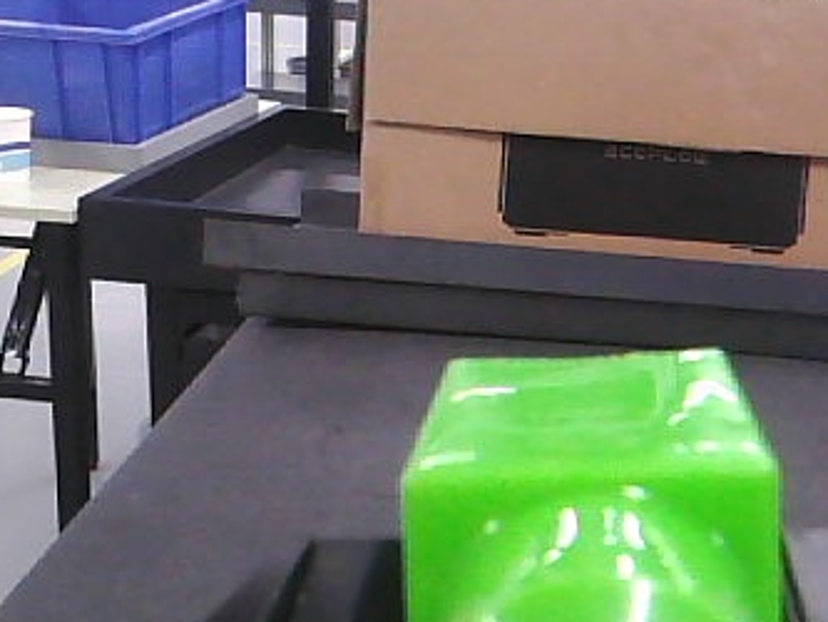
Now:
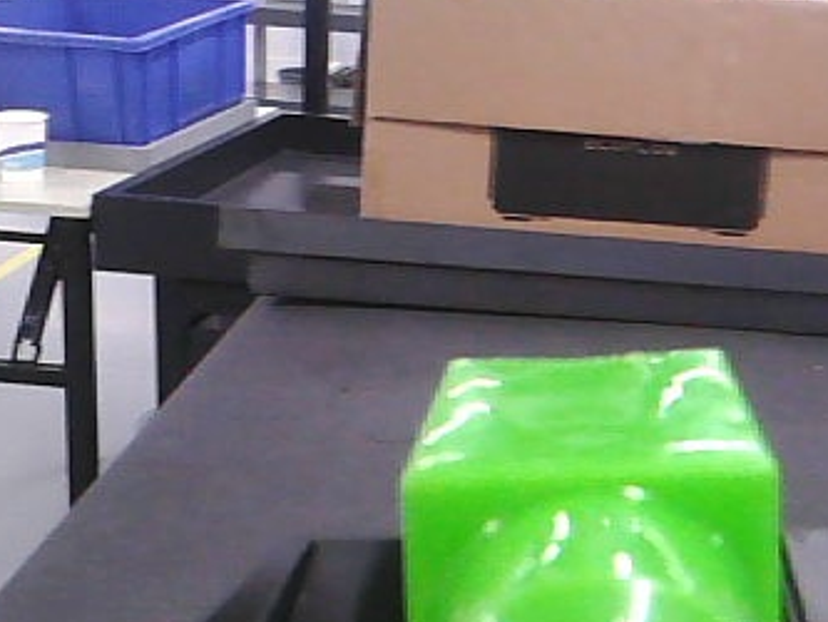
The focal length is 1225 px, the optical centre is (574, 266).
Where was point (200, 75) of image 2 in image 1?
[196, 69]
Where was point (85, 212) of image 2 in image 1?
[71, 217]
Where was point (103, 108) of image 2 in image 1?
[92, 104]
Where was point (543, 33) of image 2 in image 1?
[560, 30]
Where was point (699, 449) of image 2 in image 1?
moved
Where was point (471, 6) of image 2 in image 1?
out of view
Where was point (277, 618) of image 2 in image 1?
on the gripper
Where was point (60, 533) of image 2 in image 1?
[6, 613]
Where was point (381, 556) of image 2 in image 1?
on the gripper
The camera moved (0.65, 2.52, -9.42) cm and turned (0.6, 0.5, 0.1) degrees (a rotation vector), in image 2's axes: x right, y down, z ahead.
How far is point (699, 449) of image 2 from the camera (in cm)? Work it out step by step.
Match in image 1: it moved, so can't triangulate
Depth by eye ~ 9.7 cm
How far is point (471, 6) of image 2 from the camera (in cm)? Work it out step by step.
Match in image 1: out of view, so can't triangulate
Depth by eye ~ 102.0 cm
